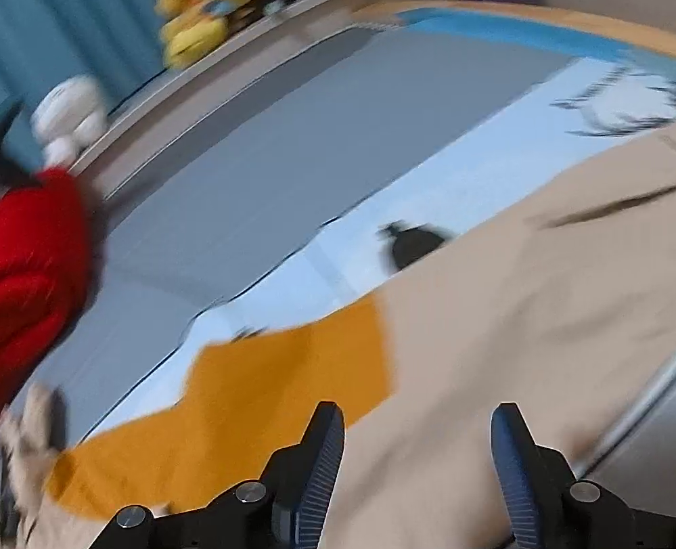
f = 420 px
Q1. Let me know the depth of the surface at (x=321, y=207).
A1. 433 millimeters

Q2. Depth estimate for the surface at (x=384, y=262), please.
A2. 335 millimeters

Q3. Estimate depth: the surface at (x=169, y=540).
A3. 68 millimeters

Q4. Which of the surface at (x=137, y=216) and the surface at (x=174, y=18) is at the greater distance from the camera?
A4. the surface at (x=174, y=18)

Q5. Need to know if the surface at (x=74, y=291) is further from the camera than the surface at (x=375, y=37).
A5. no

Q6. If I drew a straight line from the surface at (x=375, y=37) to the surface at (x=137, y=216), how long would it be?
A6. 612 millimeters

